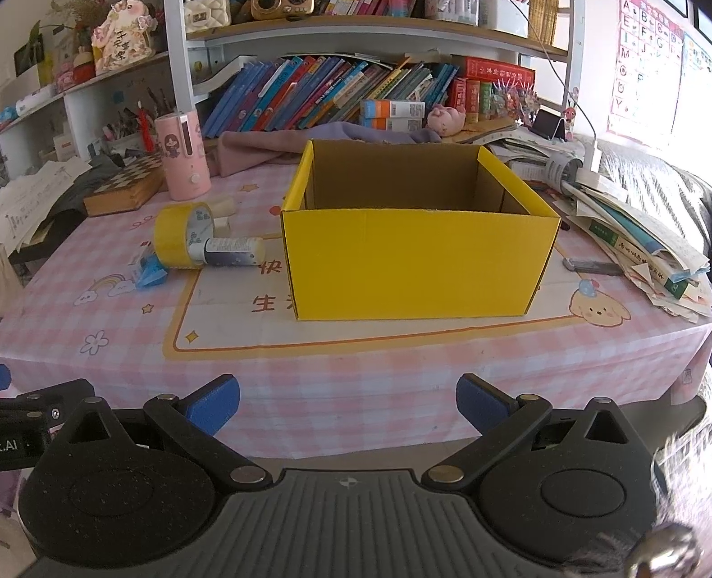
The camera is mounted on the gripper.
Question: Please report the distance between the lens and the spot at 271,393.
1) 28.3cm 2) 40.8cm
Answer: 1)

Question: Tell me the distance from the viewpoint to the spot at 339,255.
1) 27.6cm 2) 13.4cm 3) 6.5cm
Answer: 1)

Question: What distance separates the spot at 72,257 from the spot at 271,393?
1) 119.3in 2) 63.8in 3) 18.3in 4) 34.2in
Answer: 3)

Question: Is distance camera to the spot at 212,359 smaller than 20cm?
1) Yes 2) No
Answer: 2)

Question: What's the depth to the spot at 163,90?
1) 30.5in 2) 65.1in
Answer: 1)

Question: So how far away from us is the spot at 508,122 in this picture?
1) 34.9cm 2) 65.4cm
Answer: 2)

